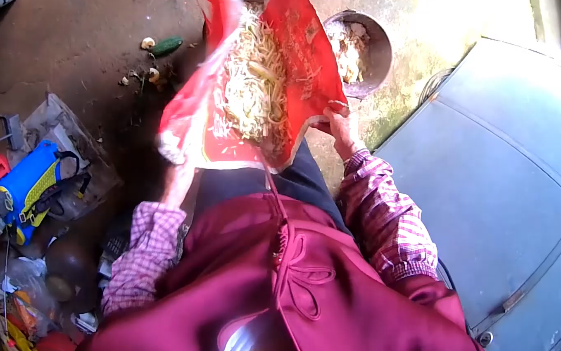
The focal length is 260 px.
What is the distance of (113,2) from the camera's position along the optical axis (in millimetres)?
713

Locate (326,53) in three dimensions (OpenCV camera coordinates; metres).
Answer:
(0.112, -0.281, 0.538)

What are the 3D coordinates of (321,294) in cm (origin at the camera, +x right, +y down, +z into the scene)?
(3.6, 9.9, 19.7)

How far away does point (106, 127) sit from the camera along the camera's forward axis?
102.0 cm

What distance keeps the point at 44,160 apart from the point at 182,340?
1.17 m

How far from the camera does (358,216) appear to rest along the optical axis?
0.43 metres

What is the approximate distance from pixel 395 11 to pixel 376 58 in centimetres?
30.2

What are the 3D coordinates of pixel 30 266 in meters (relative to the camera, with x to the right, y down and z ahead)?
(-1.328, 0.513, 0.803)

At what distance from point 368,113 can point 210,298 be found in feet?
3.80

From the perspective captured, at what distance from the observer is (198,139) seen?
0.52 meters

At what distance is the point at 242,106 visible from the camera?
68.3cm

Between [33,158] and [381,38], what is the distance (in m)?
1.55

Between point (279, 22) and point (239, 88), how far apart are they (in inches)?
10.57

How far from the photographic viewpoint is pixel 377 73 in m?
0.90

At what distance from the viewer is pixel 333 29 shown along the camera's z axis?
2.803ft

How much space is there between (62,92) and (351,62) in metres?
1.35

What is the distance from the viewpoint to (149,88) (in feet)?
3.18

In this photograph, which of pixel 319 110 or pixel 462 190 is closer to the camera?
pixel 319 110

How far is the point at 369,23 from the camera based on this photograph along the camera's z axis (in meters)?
0.77
